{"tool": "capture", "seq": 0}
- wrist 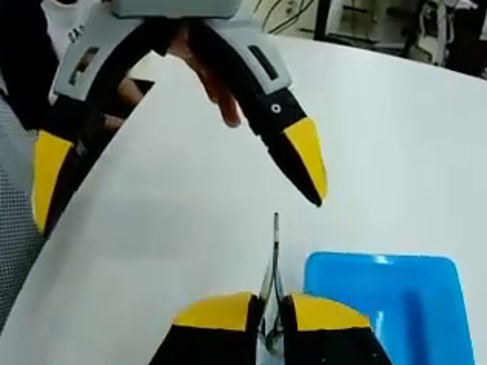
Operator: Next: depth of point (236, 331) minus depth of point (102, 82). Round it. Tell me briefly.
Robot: My estimate is -8 cm.
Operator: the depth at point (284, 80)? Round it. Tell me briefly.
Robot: Estimated at 19 cm.
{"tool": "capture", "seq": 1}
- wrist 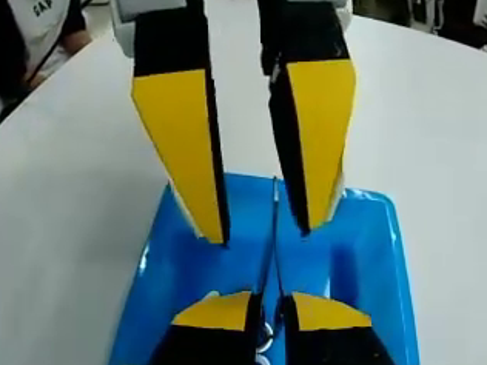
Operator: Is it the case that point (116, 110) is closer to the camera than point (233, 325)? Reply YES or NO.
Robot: NO
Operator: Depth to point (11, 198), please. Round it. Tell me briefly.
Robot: 21 cm.
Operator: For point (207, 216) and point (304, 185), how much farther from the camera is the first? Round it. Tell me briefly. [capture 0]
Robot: Something like 13 cm.
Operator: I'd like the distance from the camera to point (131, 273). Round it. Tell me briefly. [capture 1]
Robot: 19 cm from the camera.
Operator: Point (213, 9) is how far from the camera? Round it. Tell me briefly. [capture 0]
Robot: It's 17 cm away.
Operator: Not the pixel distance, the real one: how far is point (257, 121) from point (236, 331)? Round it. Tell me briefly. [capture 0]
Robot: About 13 cm apart.
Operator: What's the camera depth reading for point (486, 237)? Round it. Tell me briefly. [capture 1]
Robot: Somewhere near 21 cm.
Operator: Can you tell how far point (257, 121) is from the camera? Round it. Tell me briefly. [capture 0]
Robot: About 19 cm from the camera.
